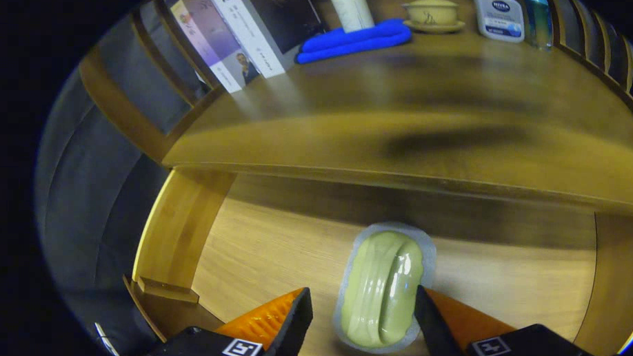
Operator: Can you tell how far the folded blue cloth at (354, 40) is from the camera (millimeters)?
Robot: Around 208 mm.
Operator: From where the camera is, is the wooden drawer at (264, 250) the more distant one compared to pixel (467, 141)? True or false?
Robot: True.
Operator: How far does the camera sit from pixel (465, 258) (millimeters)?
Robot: Around 153 mm.
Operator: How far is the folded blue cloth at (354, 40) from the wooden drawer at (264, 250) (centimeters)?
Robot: Around 29.4 cm.
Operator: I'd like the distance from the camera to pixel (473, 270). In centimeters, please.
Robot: Around 14.3 cm.
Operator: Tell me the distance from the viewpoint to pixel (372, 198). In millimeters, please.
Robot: Around 230 mm.
